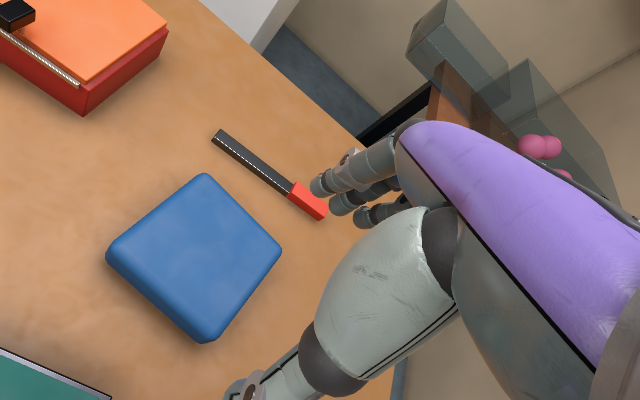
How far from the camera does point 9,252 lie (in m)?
0.34

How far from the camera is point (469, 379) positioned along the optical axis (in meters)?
1.34

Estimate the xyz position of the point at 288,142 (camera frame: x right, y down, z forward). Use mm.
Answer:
(-55, -100, 630)

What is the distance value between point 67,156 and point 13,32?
5.15 inches

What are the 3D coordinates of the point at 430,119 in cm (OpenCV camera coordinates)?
(35.2, -25.6, 115.1)

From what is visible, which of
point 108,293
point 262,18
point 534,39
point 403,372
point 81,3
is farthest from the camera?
point 534,39

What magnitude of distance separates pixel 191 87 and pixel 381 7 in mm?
1628

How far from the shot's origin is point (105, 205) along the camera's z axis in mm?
412

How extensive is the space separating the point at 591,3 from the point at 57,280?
7.010 ft

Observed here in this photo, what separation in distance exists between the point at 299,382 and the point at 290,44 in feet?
7.07

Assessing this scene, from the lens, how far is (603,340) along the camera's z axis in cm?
4.9

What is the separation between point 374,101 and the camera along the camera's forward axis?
226.9 cm

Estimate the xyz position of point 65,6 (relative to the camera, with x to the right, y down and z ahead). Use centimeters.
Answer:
(-28.7, -21.8, 40.8)

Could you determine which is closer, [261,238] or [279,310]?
[261,238]

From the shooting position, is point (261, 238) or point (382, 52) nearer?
point (261, 238)

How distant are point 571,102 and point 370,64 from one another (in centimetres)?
105.1

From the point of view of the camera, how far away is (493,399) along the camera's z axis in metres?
1.23

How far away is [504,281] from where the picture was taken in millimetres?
62

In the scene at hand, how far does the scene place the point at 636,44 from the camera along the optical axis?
1658 millimetres

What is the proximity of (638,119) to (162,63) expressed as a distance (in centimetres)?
177.0

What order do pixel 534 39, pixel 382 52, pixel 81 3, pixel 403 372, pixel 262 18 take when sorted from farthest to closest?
pixel 382 52
pixel 534 39
pixel 403 372
pixel 262 18
pixel 81 3

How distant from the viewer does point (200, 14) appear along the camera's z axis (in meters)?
0.62

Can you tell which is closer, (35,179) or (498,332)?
(498,332)
